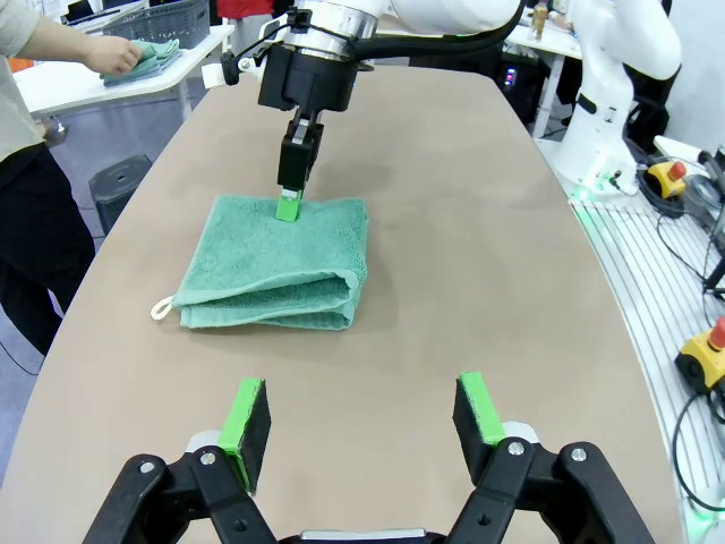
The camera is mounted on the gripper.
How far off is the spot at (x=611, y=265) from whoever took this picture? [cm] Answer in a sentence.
I'd estimate 63.3 cm.
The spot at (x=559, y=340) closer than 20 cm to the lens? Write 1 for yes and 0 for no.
0
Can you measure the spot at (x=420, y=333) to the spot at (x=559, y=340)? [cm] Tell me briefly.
Just about 13.7 cm.
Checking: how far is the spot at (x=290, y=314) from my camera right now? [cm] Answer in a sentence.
I'd estimate 36.7 cm.
